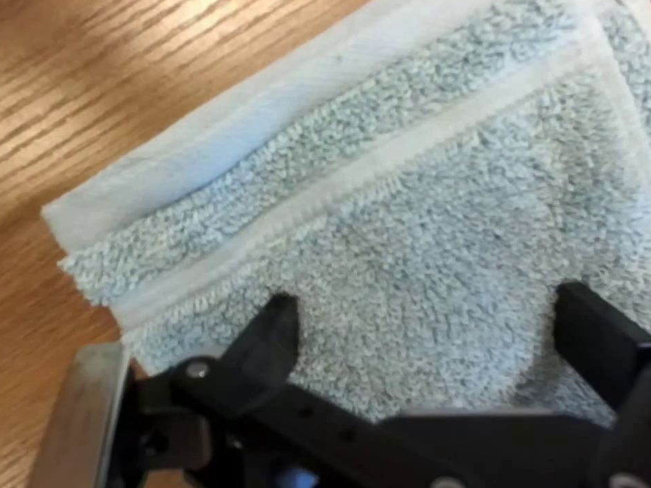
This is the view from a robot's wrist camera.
What is the distance between the camera and pixel (x=29, y=123) (mm)? -> Approximately 150 mm.
Estimate the camera's range to the towel at (x=432, y=223). In mm, please. -> Approximately 148 mm.
What depth does the camera see pixel (x=370, y=296) at (mm)? -> Approximately 153 mm.
I'm wondering how far the towel at (x=432, y=223) is from pixel (x=437, y=342). In mm, please. -> Approximately 37 mm.
